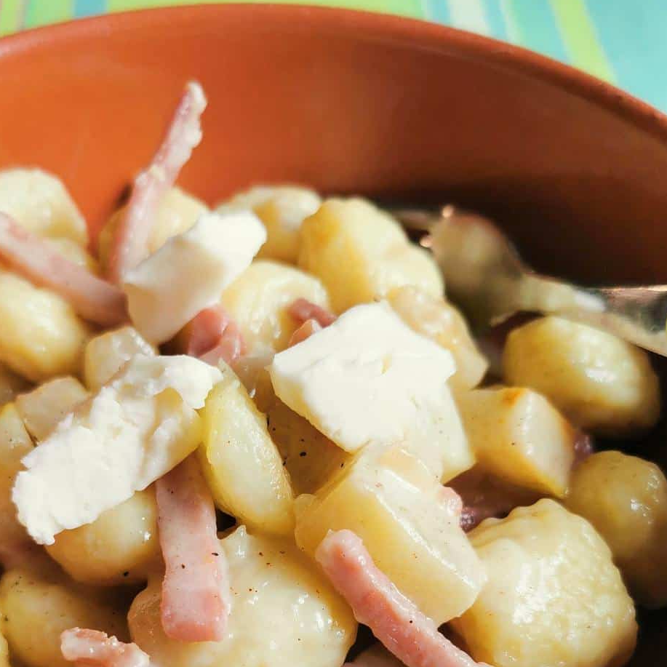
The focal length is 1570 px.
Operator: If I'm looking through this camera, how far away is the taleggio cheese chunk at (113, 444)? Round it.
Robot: I'd say 22 cm.
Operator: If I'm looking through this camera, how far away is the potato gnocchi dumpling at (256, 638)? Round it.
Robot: I'd say 21 cm.
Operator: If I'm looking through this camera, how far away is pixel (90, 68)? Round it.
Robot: I'd say 28 cm.
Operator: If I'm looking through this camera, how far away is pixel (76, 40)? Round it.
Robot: I'd say 27 cm.
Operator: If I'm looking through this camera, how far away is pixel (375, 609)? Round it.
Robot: I'd say 21 cm.
